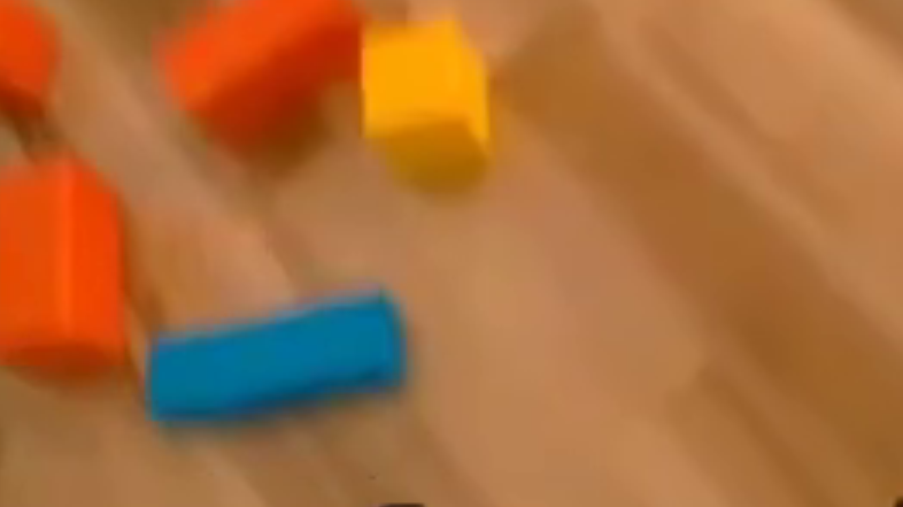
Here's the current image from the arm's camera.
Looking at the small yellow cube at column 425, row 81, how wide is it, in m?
0.036 m.
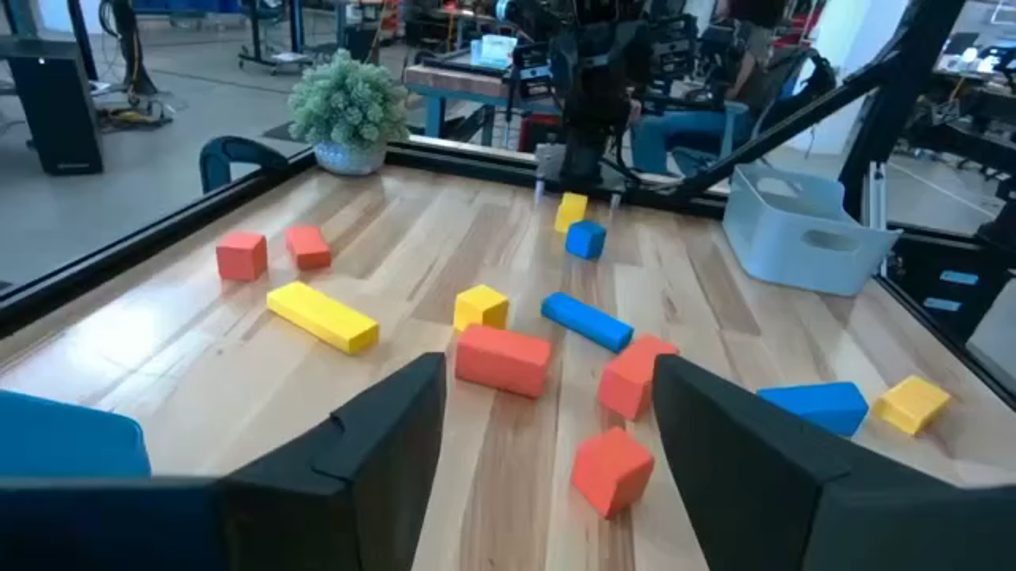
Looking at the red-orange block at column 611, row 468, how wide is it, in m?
0.040 m.
